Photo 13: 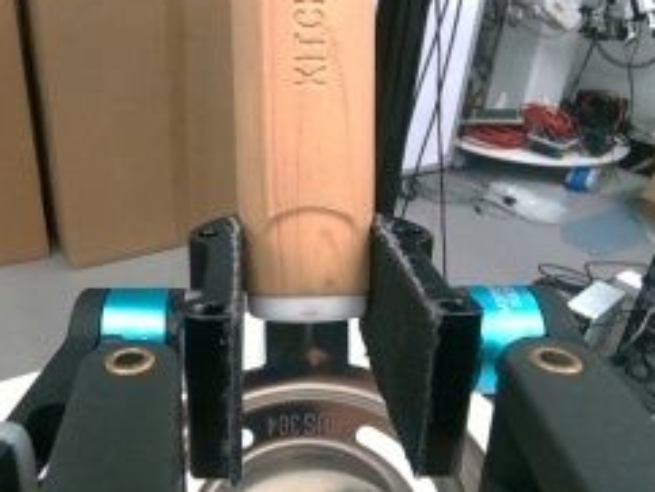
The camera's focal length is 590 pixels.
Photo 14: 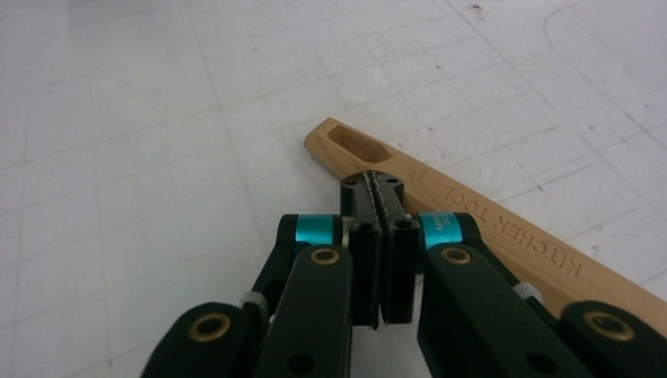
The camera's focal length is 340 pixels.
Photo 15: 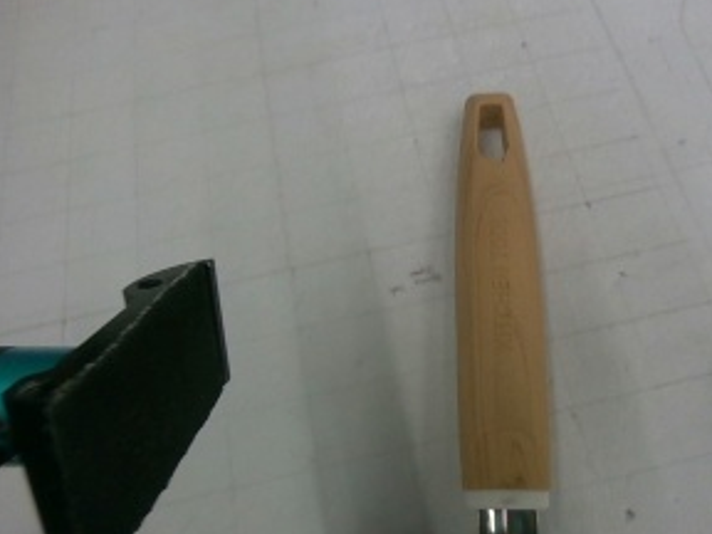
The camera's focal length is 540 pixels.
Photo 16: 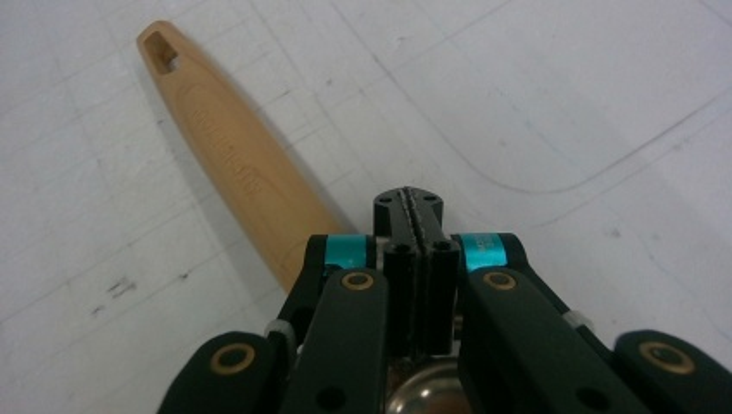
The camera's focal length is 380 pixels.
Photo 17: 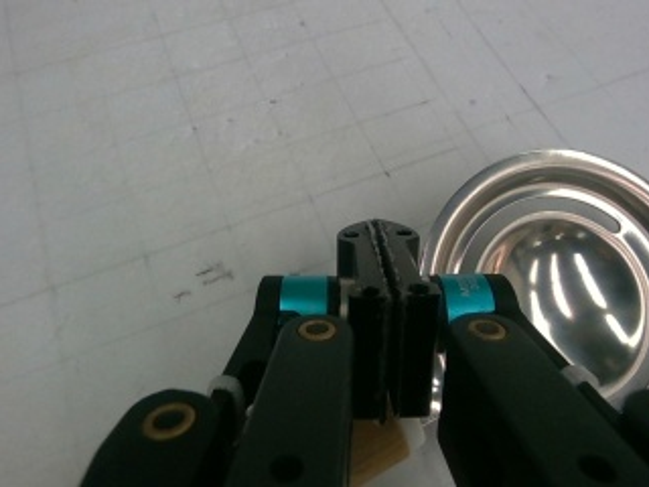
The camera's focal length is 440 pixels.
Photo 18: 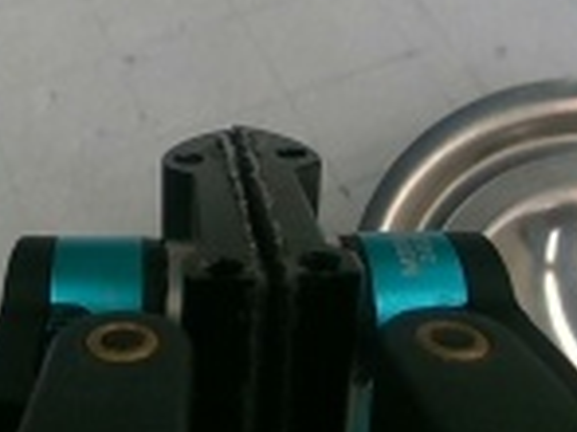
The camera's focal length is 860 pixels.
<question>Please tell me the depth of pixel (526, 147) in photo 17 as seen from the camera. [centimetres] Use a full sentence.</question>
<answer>Pixel (526, 147) in photo 17 appears at a camera distance of 13 cm.</answer>
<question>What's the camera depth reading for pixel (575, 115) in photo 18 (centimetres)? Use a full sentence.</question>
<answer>Pixel (575, 115) in photo 18 lies at roughly 14 cm from the camera.</answer>
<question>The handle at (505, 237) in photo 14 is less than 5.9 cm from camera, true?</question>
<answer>no</answer>
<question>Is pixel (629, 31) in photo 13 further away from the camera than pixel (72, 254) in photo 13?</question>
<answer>yes</answer>
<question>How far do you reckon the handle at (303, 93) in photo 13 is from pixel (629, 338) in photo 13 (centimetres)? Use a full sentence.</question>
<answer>The straight-line distance between the handle at (303, 93) in photo 13 and pixel (629, 338) in photo 13 is 169 cm.</answer>
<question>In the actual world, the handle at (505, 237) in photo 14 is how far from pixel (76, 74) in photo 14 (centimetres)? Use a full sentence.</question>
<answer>The estimated distance from pixel (76, 74) in photo 14 to the handle at (505, 237) in photo 14 is 18 cm.</answer>
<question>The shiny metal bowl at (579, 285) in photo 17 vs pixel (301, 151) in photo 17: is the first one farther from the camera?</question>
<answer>no</answer>
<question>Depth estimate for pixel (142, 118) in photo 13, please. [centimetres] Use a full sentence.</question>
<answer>The distance between the lens and pixel (142, 118) in photo 13 is 171 cm.</answer>
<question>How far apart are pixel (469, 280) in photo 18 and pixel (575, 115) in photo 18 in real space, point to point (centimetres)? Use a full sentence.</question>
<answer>The segment joining pixel (469, 280) in photo 18 and pixel (575, 115) in photo 18 has a length of 7 cm.</answer>
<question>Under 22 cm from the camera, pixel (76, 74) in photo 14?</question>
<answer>yes</answer>
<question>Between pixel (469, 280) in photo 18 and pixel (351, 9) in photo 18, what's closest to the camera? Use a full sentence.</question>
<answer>Of pixel (469, 280) in photo 18 and pixel (351, 9) in photo 18, nearest the camera position is pixel (469, 280) in photo 18.</answer>
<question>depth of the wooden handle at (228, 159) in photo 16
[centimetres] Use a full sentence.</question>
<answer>The camera is separated from the wooden handle at (228, 159) in photo 16 by 11 cm.</answer>
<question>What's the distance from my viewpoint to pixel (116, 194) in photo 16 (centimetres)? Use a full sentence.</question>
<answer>The distance between the lens and pixel (116, 194) in photo 16 is 13 cm.</answer>
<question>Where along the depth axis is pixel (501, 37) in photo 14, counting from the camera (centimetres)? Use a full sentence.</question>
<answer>The camera sees pixel (501, 37) in photo 14 at a depth of 16 cm.</answer>
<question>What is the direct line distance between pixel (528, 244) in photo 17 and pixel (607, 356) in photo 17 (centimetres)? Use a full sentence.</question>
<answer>The distance of pixel (528, 244) in photo 17 from pixel (607, 356) in photo 17 is about 3 cm.</answer>
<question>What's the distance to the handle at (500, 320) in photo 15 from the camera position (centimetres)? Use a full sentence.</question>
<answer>The range from the camera to the handle at (500, 320) in photo 15 is 13 cm.</answer>
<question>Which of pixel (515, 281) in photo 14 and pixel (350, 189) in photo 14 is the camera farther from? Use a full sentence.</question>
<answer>Looking at pixel (515, 281) in photo 14 and pixel (350, 189) in photo 14, the one further back is pixel (350, 189) in photo 14.</answer>
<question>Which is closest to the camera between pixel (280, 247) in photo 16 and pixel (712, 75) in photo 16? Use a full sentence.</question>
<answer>Comparing how far pixel (280, 247) in photo 16 and pixel (712, 75) in photo 16 are from the camera, the nearer is pixel (280, 247) in photo 16.</answer>
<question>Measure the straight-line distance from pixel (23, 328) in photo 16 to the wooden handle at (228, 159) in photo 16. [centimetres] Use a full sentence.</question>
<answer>Pixel (23, 328) in photo 16 and the wooden handle at (228, 159) in photo 16 are 8 cm apart.</answer>
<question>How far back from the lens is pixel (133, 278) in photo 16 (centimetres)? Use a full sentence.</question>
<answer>Along the camera's viewing axis, pixel (133, 278) in photo 16 is 12 cm out.</answer>
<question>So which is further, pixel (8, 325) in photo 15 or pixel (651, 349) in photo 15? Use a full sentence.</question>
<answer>Comparing pixel (8, 325) in photo 15 with pixel (651, 349) in photo 15, the object at greater depth is pixel (8, 325) in photo 15.</answer>
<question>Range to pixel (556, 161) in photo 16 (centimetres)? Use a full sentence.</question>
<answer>The camera's distance to pixel (556, 161) in photo 16 comes out to 11 cm.</answer>
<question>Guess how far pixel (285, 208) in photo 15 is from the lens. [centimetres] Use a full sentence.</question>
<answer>Seen from the camera, pixel (285, 208) in photo 15 lies at a depth of 18 cm.</answer>
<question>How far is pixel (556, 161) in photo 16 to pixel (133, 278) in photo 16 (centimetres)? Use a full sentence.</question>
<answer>Measured in 3D, the distance from pixel (556, 161) in photo 16 to pixel (133, 278) in photo 16 is 14 cm.</answer>
